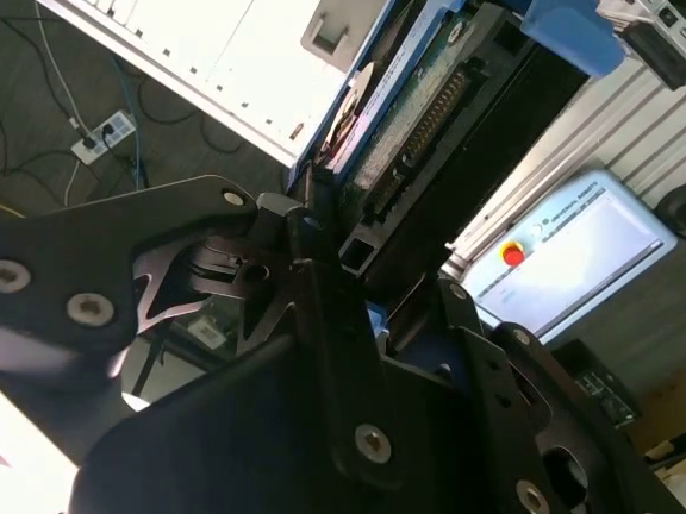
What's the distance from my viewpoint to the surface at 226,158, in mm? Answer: 1564 mm
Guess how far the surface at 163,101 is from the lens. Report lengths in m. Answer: 1.450 m
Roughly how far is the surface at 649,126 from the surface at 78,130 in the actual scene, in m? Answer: 1.554 m
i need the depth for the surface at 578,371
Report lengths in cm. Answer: 209.1 cm
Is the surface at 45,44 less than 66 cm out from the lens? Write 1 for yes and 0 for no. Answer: 0
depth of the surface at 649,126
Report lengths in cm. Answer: 66.7 cm
